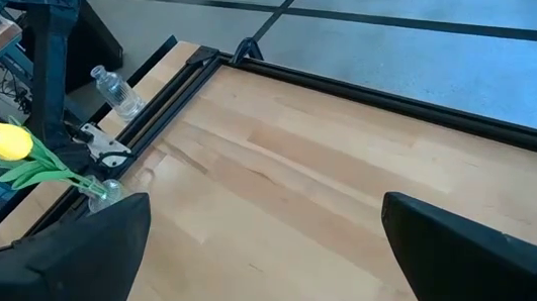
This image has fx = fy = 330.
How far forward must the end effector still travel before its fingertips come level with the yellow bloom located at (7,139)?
About 0.274m
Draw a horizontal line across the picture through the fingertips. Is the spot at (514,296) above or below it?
Below
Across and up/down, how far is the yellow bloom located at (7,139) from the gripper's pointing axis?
Left: 0.287m; down: 0.069m
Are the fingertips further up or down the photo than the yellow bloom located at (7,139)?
Down
